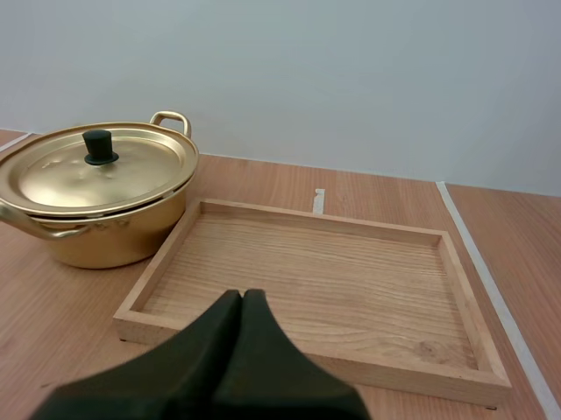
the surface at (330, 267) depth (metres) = 0.305
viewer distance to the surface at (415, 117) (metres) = 0.424
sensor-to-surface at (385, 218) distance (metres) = 0.389
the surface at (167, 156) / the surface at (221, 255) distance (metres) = 0.110
